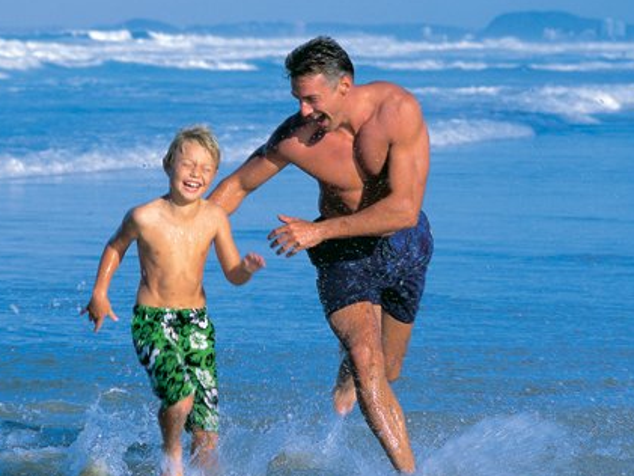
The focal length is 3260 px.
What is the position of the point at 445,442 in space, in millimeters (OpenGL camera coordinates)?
(533, -851, -13610)

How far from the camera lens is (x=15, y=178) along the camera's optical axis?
35.4 metres

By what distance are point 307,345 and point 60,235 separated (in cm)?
805

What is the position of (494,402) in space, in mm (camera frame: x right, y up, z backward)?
(815, -757, -14990)

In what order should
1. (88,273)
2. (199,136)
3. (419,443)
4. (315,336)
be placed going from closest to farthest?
(199,136) < (419,443) < (315,336) < (88,273)

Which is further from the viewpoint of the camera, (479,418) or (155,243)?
(479,418)

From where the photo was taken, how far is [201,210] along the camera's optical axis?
471 inches

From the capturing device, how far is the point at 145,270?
12.0 m

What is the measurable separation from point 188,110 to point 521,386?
136ft

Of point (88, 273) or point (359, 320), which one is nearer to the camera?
point (359, 320)

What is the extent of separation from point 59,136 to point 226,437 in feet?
98.7

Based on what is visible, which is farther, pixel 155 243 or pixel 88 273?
pixel 88 273

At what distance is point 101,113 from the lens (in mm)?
53184

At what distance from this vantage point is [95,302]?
461 inches

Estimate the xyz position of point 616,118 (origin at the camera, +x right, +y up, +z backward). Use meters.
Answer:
(5.37, 2.15, -58.55)

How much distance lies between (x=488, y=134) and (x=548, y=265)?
85.0 feet

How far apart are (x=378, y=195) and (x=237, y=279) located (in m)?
0.73

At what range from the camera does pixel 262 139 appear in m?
45.5

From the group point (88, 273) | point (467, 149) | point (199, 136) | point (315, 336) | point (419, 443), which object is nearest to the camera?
point (199, 136)

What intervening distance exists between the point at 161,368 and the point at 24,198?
19362mm

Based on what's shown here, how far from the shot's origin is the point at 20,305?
19438 mm

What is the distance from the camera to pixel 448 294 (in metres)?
20.3

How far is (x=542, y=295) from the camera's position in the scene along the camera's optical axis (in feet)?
66.0
